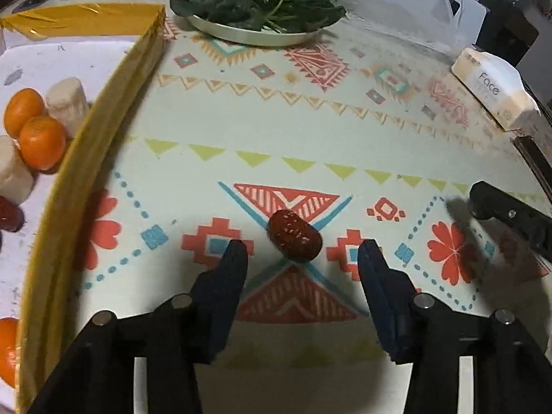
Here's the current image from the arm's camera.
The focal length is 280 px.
The overall length of the red date works out to 3.2 centimeters.
